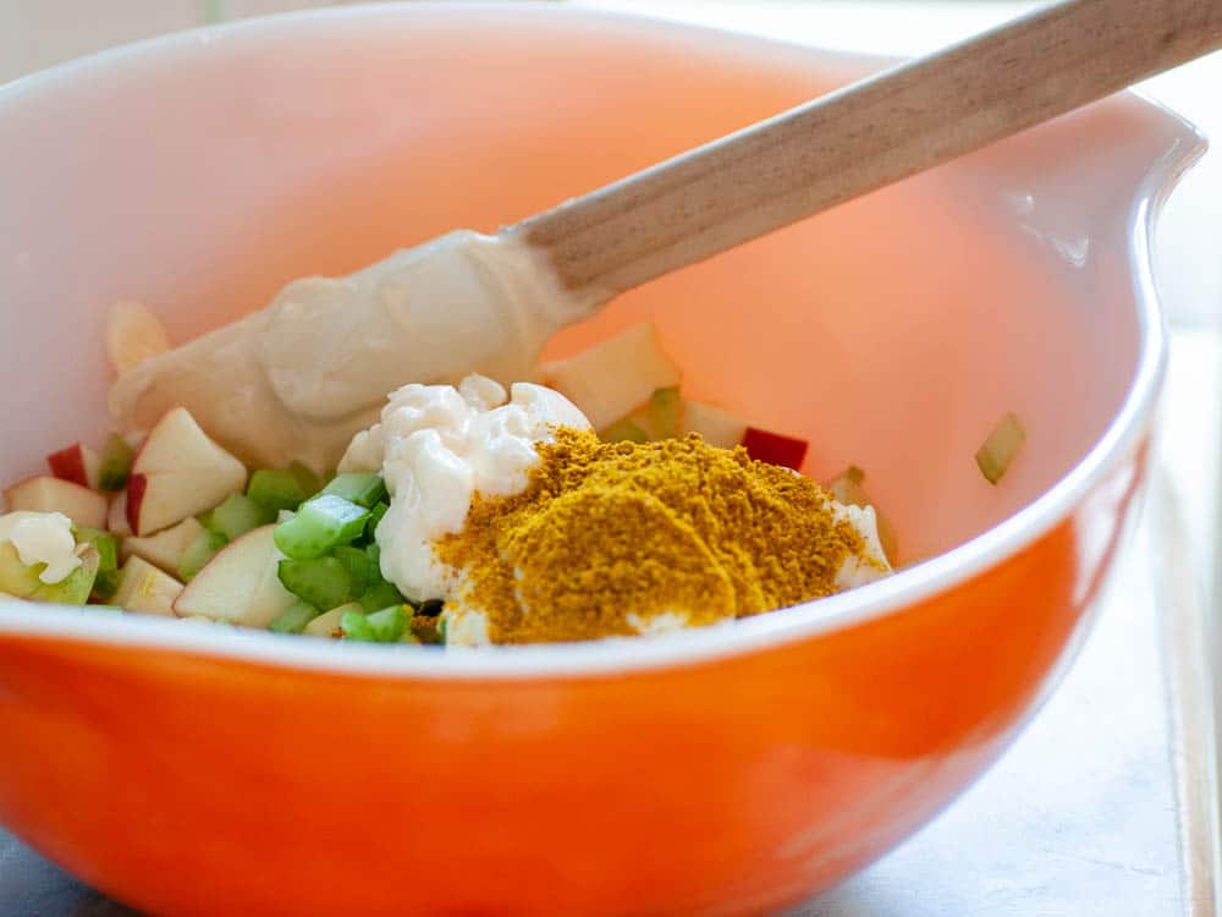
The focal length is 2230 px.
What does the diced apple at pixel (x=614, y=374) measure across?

Just about 1.6 centimeters.

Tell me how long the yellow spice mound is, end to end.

Estimated 6.5 centimeters.

